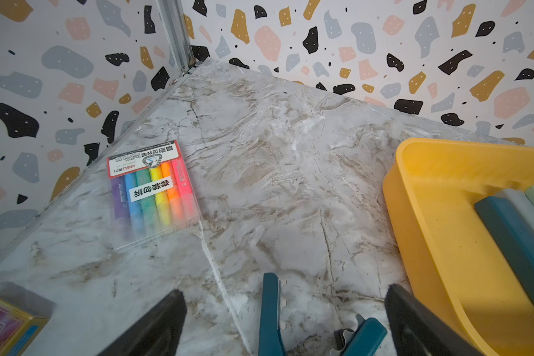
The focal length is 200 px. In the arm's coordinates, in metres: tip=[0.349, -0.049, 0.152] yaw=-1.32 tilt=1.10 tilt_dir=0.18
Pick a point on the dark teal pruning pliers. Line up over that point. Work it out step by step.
Dark teal pruning pliers: pixel (359, 343)
Where the gripper would land: (266, 318)
Error right in the image ≈ 0.075 m
Error up in the image ≈ -0.018 m
Image right, in the arm's axes = (cos(yaw), sin(yaw)) = (cos(-1.32), sin(-1.32)) = (0.248, -0.969)
Image up, in the arm's axes = (-sin(yaw), cos(yaw)) = (0.969, 0.248)
Move = error right * image right + error up * image up = 0.075 * (0.248, -0.969) + (-0.018) * (0.969, 0.248) = (0.001, -0.077) m
New position = tip + move = (0.349, -0.049) + (0.001, -0.077) = (0.350, -0.126) m
Length of the move = sqrt(0.001^2 + (-0.077)^2) = 0.077 m
Lined up already (within 0.02 m)? 0.077 >= 0.02, so no
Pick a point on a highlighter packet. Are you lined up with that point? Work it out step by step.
Highlighter packet: pixel (155, 203)
Where the gripper would land: (266, 318)
Error right in the image ≈ -0.141 m
Error up in the image ≈ 0.114 m
Image right, in the arm's axes = (cos(yaw), sin(yaw)) = (cos(-1.32), sin(-1.32)) = (0.248, -0.969)
Image up, in the arm's axes = (-sin(yaw), cos(yaw)) = (0.969, 0.248)
Move = error right * image right + error up * image up = -0.141 * (0.248, -0.969) + 0.114 * (0.969, 0.248) = (0.075, 0.165) m
New position = tip + move = (0.349, -0.049) + (0.075, 0.165) = (0.424, 0.116) m
Length of the move = sqrt(0.075^2 + 0.165^2) = 0.181 m
Lined up (within 0.02 m)? 0.181 >= 0.02, so no
